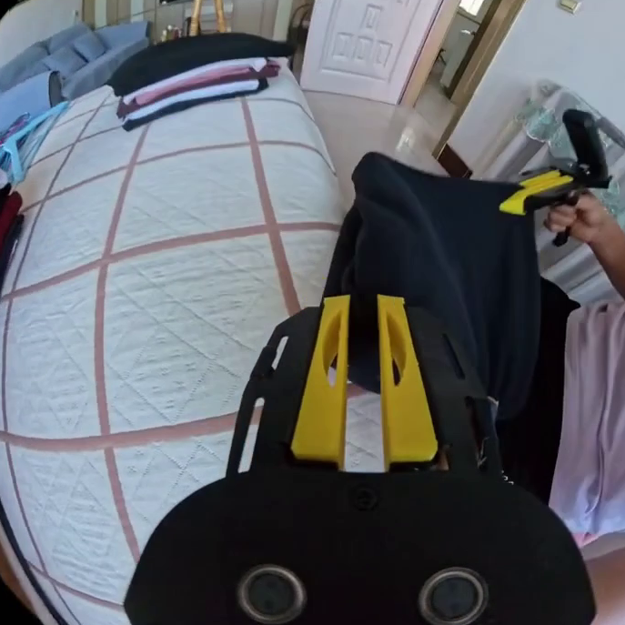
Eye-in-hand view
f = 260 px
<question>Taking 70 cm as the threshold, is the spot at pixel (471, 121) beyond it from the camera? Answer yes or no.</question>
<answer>yes</answer>
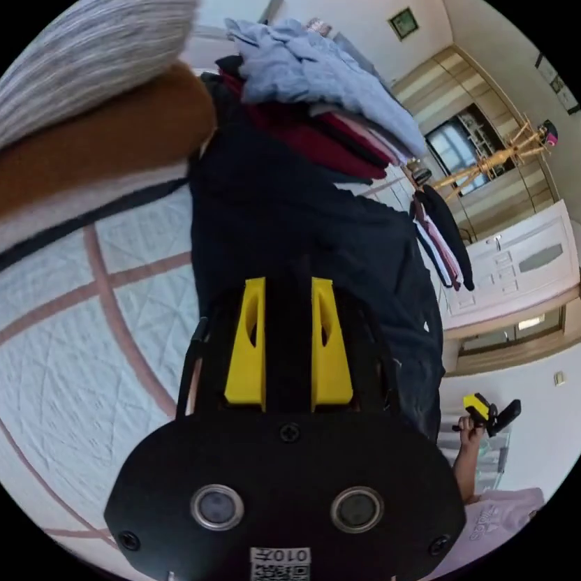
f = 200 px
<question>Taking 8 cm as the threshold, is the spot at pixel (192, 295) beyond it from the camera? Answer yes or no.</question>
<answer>yes</answer>
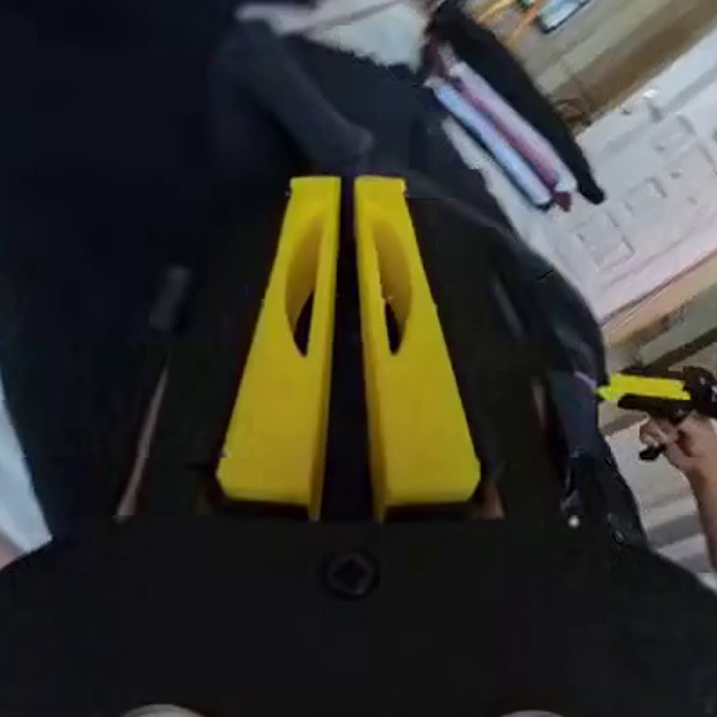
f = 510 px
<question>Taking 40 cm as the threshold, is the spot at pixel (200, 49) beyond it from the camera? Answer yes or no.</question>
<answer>no</answer>
